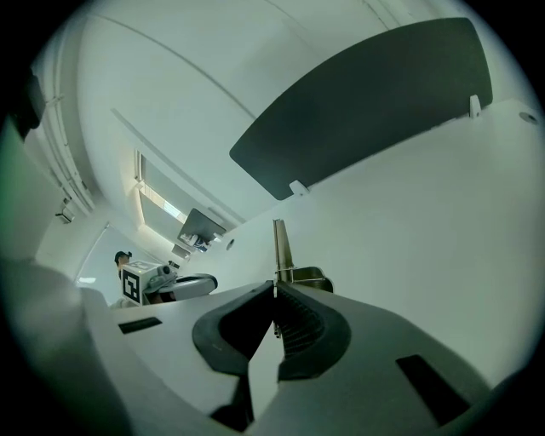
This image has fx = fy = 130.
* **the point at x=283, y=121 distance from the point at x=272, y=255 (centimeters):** 35.8
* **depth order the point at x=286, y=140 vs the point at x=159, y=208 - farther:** point at x=159, y=208
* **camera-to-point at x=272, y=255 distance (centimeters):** 36.7
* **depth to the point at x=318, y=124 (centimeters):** 25.5
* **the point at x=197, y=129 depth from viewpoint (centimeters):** 42.8
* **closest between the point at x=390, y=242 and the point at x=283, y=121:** point at x=390, y=242
